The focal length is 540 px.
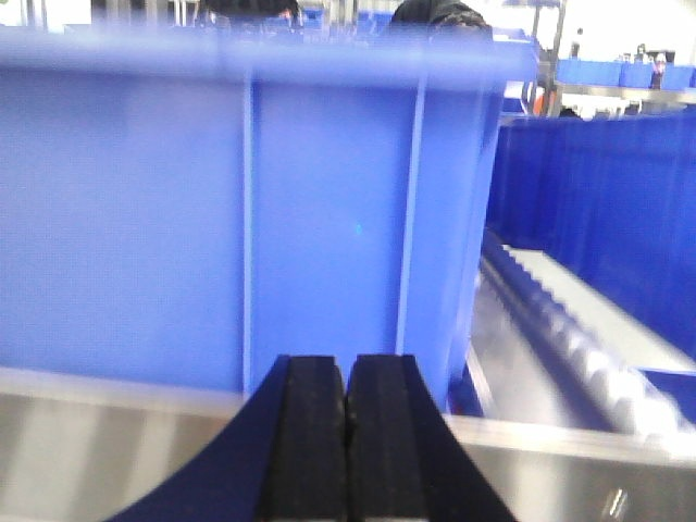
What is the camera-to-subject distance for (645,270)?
14.89 inches

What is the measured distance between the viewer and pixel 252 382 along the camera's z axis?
0.24m

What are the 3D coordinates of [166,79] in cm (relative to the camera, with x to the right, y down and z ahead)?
(-6.4, -6.0, 20.5)

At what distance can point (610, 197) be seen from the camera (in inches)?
17.45

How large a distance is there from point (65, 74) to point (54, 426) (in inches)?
5.44

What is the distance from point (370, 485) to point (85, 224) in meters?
0.19

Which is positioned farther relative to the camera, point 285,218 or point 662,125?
point 662,125

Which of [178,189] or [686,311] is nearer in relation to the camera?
[178,189]

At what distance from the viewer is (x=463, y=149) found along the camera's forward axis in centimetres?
20.7

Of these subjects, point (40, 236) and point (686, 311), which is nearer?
point (40, 236)

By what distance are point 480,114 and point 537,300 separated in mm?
258

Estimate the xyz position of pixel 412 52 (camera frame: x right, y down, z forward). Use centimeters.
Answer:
(2.8, -6.5, 19.1)

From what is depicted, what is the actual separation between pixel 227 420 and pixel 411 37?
0.526 feet

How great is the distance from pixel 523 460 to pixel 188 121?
19.6 centimetres

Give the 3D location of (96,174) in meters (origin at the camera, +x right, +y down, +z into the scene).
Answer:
(-0.096, -0.025, 0.219)

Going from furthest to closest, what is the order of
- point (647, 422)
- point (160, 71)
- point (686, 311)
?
point (686, 311), point (647, 422), point (160, 71)

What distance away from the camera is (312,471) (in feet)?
0.24

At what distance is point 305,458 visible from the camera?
7.6 cm

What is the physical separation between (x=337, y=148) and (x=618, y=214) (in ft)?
1.02

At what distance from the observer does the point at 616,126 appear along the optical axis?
43.5 cm

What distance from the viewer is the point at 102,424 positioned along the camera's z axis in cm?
21.3

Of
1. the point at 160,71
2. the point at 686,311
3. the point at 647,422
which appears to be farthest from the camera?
the point at 686,311

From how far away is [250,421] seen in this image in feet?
0.27
